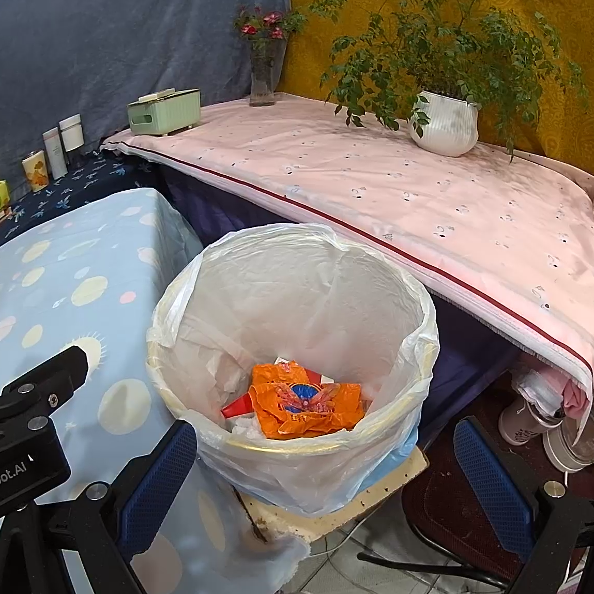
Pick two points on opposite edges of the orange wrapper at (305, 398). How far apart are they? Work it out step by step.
True span ≈ 14.2 cm
Edge pixels: (253, 404), (360, 392)
Span in pixels = √((360 - 253)² + (404 - 392)²) = 108 px
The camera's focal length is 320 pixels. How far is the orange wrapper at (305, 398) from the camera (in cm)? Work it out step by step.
Depth = focal length × true span / span in pixels = 320 × 14.2 / 108 = 42.1 cm
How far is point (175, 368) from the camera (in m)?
0.253
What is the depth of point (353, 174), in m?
0.439
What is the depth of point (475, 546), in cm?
37.5
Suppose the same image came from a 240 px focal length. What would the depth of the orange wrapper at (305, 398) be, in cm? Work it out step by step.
Depth = focal length × true span / span in pixels = 240 × 14.2 / 108 = 31.6 cm
